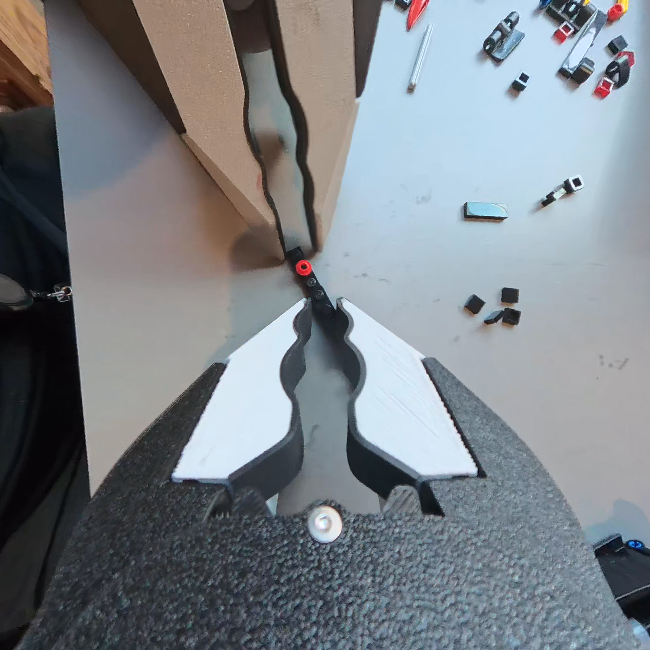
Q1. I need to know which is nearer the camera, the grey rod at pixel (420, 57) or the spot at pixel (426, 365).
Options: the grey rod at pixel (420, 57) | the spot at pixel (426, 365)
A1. the spot at pixel (426, 365)

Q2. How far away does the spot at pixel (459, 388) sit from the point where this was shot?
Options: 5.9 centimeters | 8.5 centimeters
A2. 8.5 centimeters

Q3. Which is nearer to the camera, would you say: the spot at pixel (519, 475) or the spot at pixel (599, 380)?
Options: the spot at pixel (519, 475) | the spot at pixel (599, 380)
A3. the spot at pixel (519, 475)

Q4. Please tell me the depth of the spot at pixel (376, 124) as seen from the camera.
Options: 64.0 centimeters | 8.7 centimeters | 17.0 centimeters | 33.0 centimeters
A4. 17.0 centimeters

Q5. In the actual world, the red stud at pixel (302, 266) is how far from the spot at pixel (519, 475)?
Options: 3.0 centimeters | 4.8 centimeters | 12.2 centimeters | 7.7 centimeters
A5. 12.2 centimeters

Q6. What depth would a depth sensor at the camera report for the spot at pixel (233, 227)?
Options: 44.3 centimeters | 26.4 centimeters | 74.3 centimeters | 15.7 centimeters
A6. 15.7 centimeters

